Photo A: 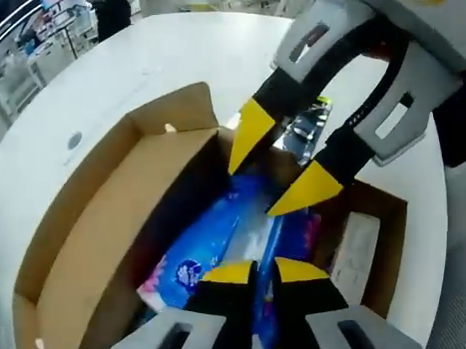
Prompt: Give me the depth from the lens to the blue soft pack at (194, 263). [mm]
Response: 116mm

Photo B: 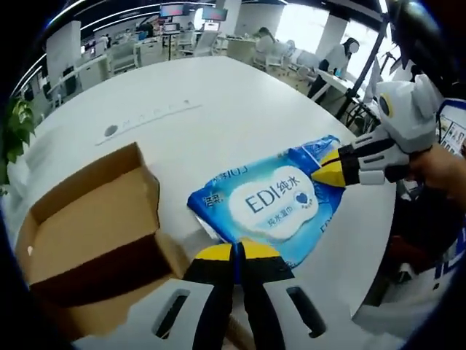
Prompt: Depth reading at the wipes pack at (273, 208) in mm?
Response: 147mm

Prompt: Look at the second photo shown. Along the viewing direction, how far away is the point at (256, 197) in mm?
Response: 151mm

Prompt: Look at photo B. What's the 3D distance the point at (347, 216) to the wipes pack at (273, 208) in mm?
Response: 204mm

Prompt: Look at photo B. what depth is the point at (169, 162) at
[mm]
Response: 242mm

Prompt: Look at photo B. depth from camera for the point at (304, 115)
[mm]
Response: 427mm

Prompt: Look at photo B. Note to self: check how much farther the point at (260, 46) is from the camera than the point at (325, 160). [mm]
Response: 1910mm

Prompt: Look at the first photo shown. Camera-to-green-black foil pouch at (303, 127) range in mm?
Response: 264mm

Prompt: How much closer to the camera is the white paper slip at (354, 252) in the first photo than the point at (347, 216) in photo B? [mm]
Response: 115mm

